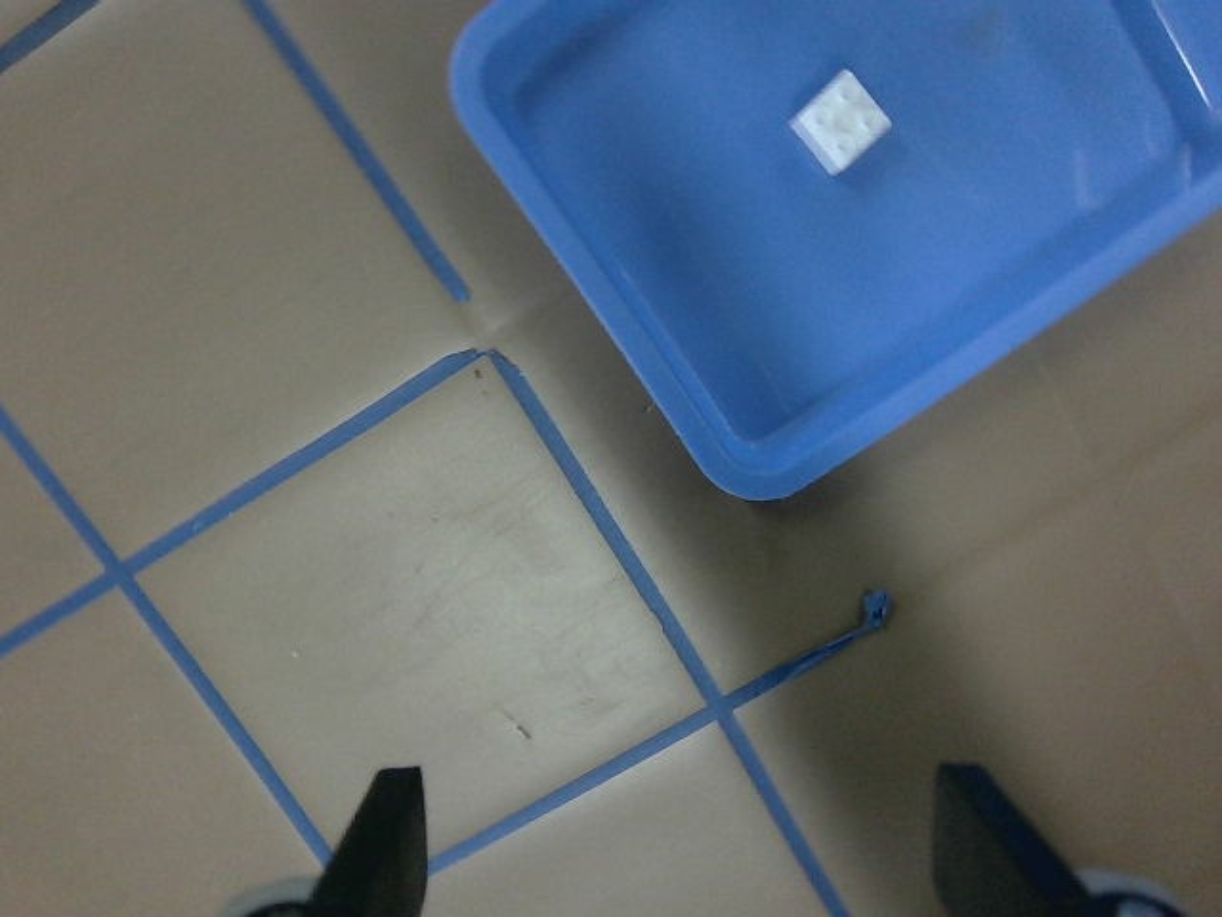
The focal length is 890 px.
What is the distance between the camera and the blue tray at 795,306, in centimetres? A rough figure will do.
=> 46 centimetres.
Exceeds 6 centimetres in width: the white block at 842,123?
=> No.
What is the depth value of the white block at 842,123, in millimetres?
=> 434 millimetres.
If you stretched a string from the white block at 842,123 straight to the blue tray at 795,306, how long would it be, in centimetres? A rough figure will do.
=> 9 centimetres.
